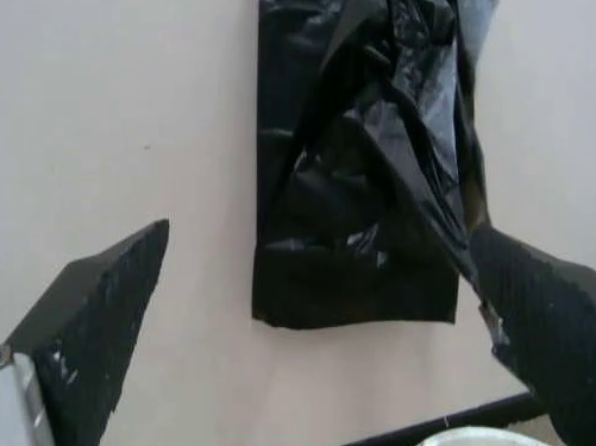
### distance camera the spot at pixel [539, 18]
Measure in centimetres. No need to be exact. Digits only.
61

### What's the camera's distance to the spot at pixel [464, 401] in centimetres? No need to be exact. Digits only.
78

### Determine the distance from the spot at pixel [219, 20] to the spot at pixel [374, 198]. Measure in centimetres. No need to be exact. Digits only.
26

